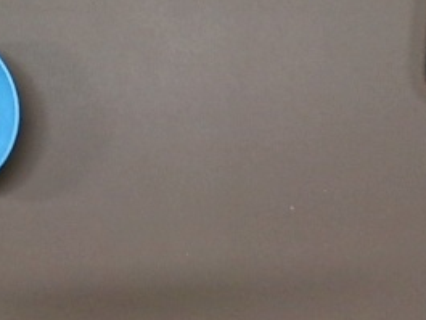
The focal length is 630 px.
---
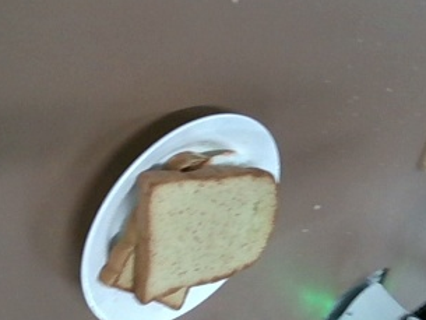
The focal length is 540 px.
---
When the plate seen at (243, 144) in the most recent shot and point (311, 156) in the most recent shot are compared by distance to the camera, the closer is the plate seen at (243, 144) in the most recent shot.
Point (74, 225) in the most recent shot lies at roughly 0.44 m from the camera.
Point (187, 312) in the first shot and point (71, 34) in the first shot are 0.26 m apart.
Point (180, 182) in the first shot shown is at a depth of 0.55 m.
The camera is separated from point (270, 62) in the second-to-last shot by 0.56 m.
